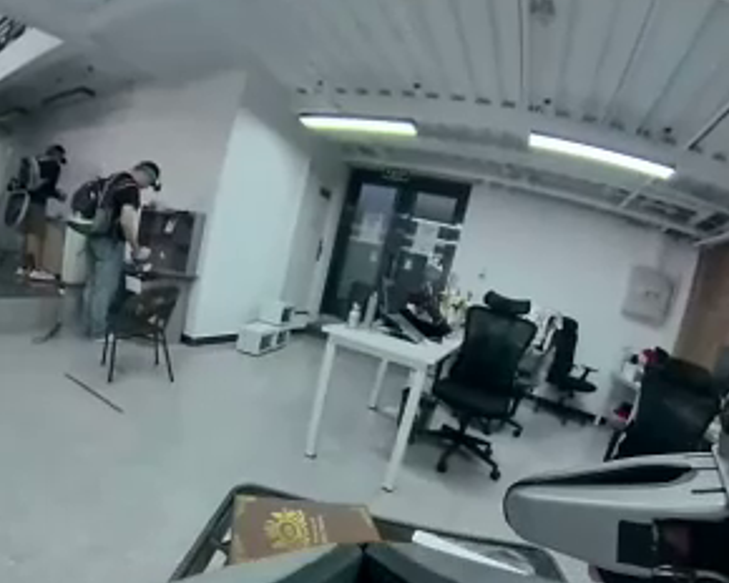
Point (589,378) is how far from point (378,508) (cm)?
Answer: I get 369 centimetres.
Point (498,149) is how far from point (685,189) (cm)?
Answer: I get 206 centimetres.
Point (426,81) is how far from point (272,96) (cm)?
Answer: I get 172 centimetres.
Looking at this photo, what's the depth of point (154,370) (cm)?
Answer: It's roughly 279 centimetres from the lens.
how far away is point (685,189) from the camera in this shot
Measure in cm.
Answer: The camera is 334 centimetres from point (685,189).
